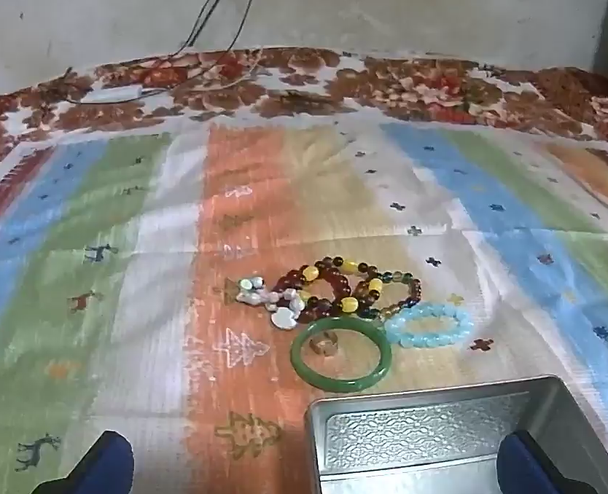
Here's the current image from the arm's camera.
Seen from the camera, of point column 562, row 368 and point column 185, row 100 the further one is point column 185, row 100.
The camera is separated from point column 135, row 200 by 54.1 centimetres.
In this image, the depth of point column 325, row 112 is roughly 86.4 centimetres.
